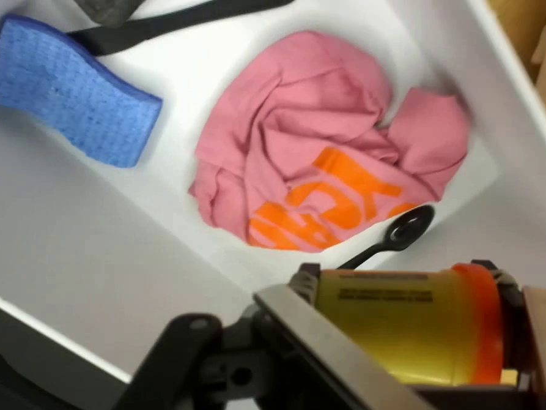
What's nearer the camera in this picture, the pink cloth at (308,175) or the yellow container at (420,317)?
yellow container
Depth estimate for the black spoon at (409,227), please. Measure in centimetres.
42.4
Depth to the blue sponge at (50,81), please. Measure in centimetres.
32.1
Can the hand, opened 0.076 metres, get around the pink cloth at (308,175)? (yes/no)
No.
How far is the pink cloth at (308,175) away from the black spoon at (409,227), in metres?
0.128
